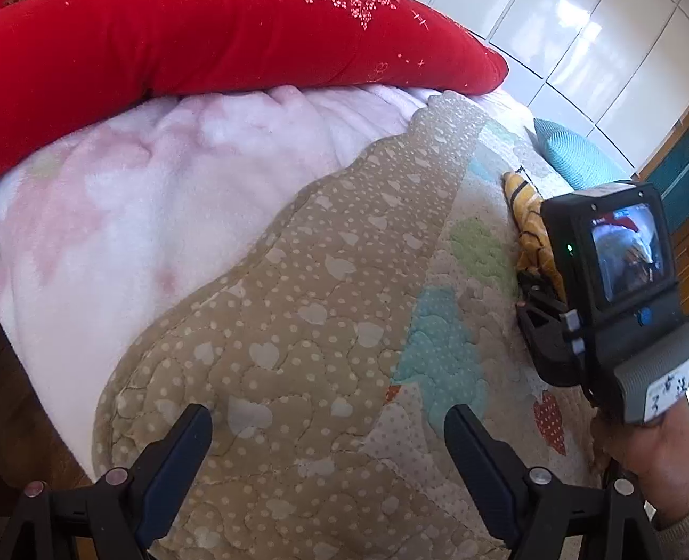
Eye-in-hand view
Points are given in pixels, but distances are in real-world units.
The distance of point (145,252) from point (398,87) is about 49.3 cm.
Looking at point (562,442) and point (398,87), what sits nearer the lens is point (562,442).
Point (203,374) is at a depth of 11.9 cm.
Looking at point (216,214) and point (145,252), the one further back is point (216,214).
